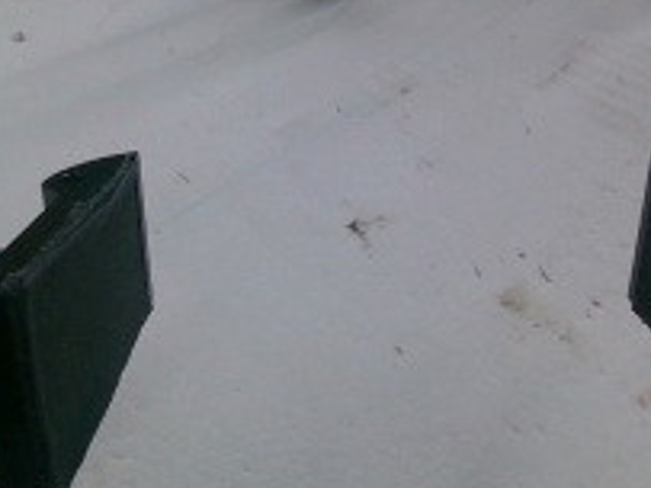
- Please tell me the depth of point (614, 393) as seen from the camera. Report lengths in millimeters.
- 186 mm
- Give the depth of point (222, 235) relative to the camera. Report lengths in millimeters.
- 207 mm
- So how far away from us is point (479, 197) in this picture? Report lengths in millimeters.
- 230 mm
- Estimate the distance from the camera to point (267, 191). Report lengths in millimeters.
- 221 mm
